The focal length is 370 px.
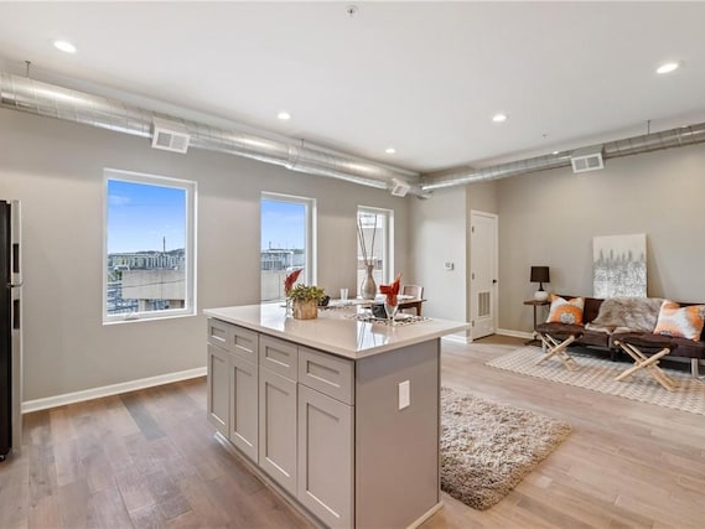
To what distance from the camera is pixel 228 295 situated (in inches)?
174

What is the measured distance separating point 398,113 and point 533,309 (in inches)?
166

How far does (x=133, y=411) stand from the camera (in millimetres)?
3195

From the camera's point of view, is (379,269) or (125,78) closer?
(125,78)

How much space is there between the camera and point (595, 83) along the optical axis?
315 centimetres

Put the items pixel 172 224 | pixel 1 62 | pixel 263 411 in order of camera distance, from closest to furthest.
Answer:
pixel 263 411 < pixel 1 62 < pixel 172 224

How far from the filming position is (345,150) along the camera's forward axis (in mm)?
5046

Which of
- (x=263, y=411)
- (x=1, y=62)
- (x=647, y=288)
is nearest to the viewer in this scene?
(x=263, y=411)

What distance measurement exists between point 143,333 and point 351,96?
3.19 meters

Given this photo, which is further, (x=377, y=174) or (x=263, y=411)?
(x=377, y=174)

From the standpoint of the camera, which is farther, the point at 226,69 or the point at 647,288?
the point at 647,288

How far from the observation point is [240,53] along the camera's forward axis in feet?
8.64

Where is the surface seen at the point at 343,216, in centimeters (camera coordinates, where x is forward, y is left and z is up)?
(570, 14, 75)

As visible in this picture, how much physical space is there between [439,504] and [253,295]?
3.27m

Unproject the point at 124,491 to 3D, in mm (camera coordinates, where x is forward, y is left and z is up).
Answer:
(2121, 1340, -1331)

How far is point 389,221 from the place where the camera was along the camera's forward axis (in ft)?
21.8

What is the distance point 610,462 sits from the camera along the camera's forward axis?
2.48 metres

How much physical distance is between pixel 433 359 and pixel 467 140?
3.52 meters

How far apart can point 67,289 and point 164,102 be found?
197 centimetres

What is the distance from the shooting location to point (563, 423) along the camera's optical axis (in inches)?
120

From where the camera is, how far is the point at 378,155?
17.4 feet

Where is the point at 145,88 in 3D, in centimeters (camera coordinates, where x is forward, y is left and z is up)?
(313, 179, 152)

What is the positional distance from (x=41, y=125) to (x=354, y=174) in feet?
10.8
